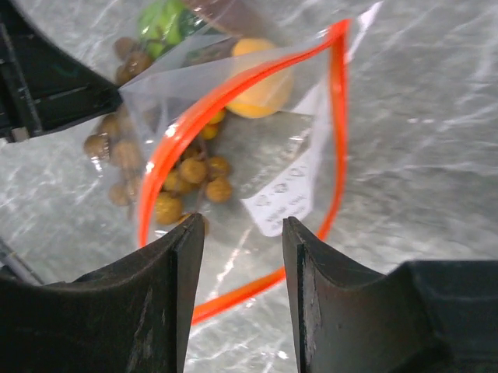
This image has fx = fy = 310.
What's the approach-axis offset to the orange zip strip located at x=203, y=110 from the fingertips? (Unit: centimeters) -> About 2.2 cm.
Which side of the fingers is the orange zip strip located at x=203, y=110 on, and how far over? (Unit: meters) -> 0.018 m to the left.
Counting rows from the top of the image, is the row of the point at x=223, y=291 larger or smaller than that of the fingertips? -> Larger.
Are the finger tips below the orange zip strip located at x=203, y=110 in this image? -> Yes.
